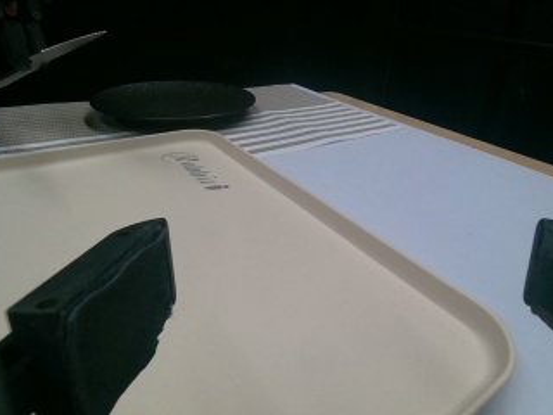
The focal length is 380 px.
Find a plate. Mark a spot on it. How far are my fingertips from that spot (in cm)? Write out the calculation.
Where the fingertips would meet: at (346, 236), depth ≈ 11.2 cm
Plate: at (171, 102), depth ≈ 53.0 cm
Ahead = object depth - fingertip depth = 53.0 - 11.2 = 41.8 cm
Right of the fingertips ≈ -21.4 cm
Down from the fingertips ≈ -15.8 cm
Total distance = √(ahead² + right² + down²) = √(41.8² + (-21.4)² + (-15.8)²) = 49.5 cm
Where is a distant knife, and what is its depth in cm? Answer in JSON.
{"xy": [42, 54], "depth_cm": 35.6}
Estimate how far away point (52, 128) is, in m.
0.443
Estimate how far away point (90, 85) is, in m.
0.605
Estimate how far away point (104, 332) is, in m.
0.061
